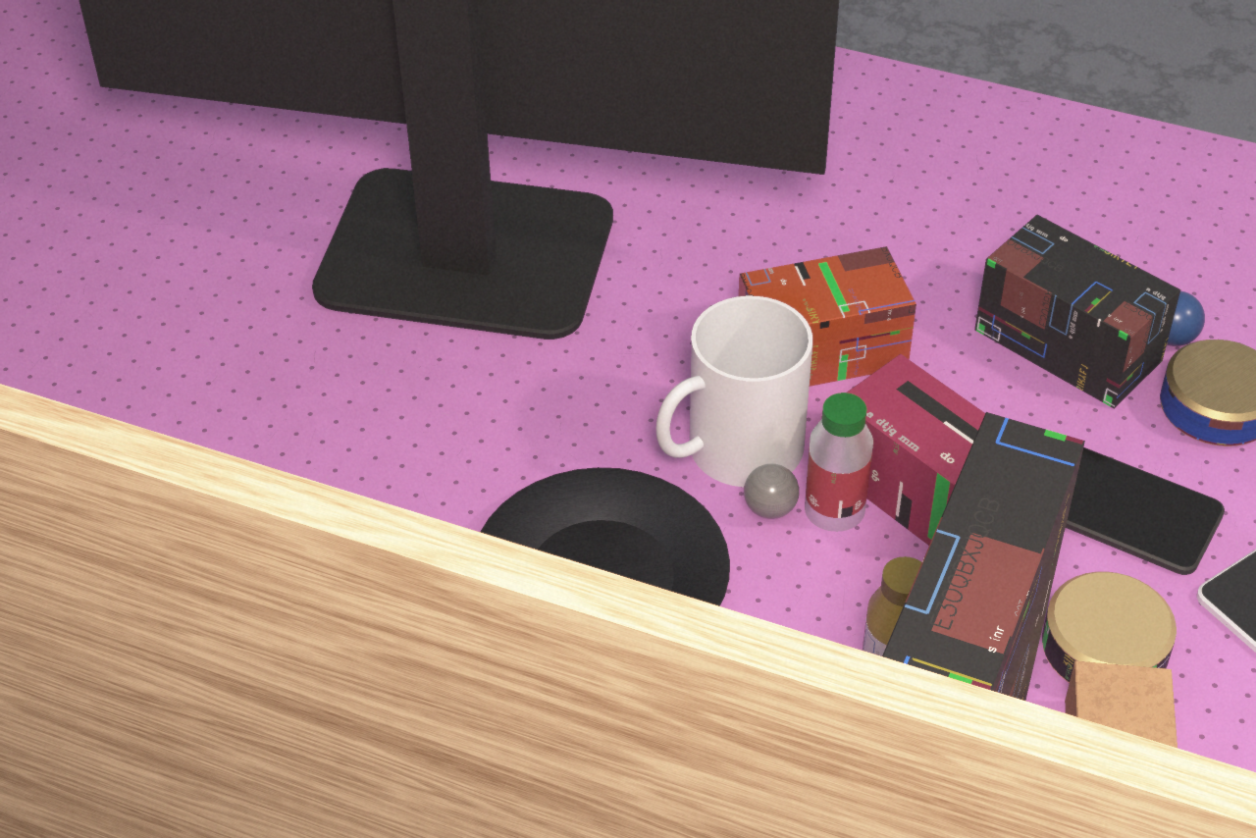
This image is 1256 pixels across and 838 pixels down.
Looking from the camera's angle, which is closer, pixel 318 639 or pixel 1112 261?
pixel 318 639

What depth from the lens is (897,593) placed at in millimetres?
1279

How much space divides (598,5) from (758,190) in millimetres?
310

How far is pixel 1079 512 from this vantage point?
1464 mm

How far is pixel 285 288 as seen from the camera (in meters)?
1.643

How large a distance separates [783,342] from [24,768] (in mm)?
683

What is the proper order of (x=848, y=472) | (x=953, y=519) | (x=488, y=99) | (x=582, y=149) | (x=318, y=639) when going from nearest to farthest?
(x=318, y=639) < (x=953, y=519) < (x=848, y=472) < (x=488, y=99) < (x=582, y=149)

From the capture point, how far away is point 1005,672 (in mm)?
1064

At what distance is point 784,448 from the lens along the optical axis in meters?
1.475

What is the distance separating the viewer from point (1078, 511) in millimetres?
1464

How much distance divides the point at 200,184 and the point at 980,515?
2.891ft

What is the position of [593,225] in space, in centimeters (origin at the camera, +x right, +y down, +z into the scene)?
(-2.8, -15.8, 167.6)

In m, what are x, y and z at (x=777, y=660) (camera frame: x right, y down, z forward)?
(0.051, 0.082, 0.699)

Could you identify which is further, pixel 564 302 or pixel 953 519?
pixel 564 302

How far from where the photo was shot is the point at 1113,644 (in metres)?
1.351

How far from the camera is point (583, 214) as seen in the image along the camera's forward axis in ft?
5.529

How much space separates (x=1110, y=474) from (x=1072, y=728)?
83.7 centimetres
